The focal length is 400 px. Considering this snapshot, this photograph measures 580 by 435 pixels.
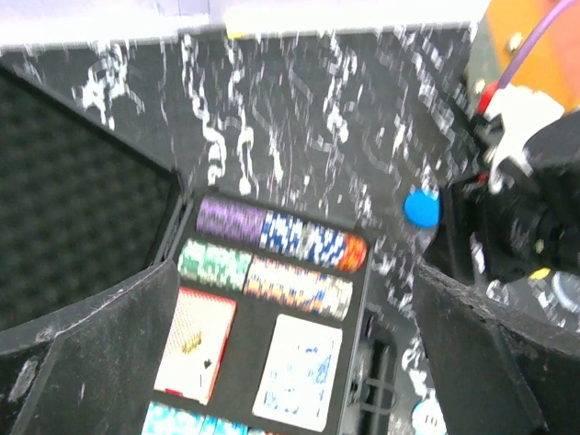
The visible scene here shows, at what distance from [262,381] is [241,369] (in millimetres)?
23

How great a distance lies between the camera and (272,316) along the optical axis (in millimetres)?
390

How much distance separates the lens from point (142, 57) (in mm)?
563

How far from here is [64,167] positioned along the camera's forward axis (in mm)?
366

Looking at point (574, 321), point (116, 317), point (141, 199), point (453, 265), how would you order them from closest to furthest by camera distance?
point (116, 317), point (453, 265), point (141, 199), point (574, 321)

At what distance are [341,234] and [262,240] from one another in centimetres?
8.8

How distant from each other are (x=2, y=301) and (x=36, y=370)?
314 millimetres

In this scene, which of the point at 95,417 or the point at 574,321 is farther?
the point at 574,321

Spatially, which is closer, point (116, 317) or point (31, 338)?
point (31, 338)

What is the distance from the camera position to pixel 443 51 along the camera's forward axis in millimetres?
635

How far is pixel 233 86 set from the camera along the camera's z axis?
22.06 inches

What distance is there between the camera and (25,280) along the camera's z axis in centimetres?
33.5

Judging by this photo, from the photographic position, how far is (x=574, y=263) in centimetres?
25.7

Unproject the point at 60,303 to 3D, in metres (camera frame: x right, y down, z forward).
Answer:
(-0.203, 0.076, 0.352)

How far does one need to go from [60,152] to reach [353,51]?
0.44 metres

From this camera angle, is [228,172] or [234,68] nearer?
[228,172]

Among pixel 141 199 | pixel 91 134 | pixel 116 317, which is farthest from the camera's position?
pixel 141 199

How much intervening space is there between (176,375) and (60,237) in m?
0.16

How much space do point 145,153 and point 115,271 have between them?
0.12 meters

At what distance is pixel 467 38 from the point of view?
2.142ft

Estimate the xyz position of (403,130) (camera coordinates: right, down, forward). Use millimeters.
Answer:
(163, -124, 565)

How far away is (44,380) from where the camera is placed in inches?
2.93

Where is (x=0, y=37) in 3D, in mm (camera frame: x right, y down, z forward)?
(-392, -244, 543)
